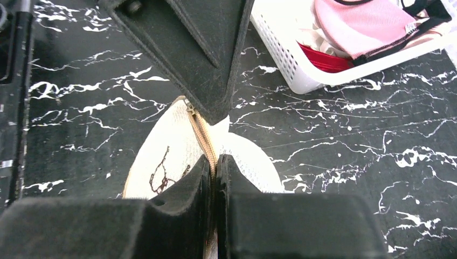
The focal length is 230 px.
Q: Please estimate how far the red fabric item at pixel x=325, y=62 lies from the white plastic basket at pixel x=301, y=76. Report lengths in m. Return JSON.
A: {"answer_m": 0.041}
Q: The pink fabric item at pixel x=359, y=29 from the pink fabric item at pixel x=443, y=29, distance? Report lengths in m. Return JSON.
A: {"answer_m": 0.105}
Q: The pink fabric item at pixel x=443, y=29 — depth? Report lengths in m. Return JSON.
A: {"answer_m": 0.303}
